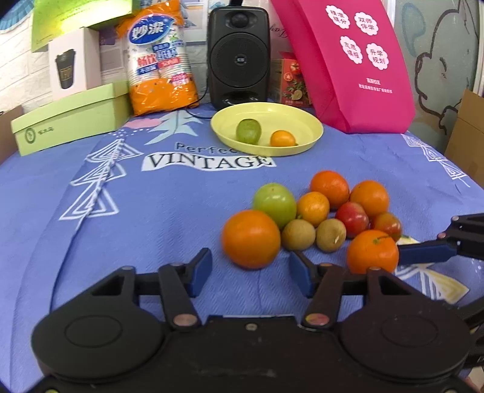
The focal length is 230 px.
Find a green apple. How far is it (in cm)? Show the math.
Pixel: (273, 198)
Edge pixels: (258, 189), (295, 217)
Size in pixels = √((295 - 258)² + (217 - 189)²) = 46 px
Real size ≈ 3.7 cm
Distance = focal length · real size / size in pixels = 230 · 3.7 / 46 = 18.5 cm
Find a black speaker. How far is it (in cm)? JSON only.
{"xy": [239, 38], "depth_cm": 35.5}
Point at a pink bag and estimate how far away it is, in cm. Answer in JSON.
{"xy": [345, 44], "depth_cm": 36.2}
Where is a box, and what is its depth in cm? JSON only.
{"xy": [96, 111], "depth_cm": 32.3}
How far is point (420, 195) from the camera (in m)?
0.24
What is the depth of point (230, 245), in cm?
14.9
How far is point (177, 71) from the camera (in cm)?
39.8
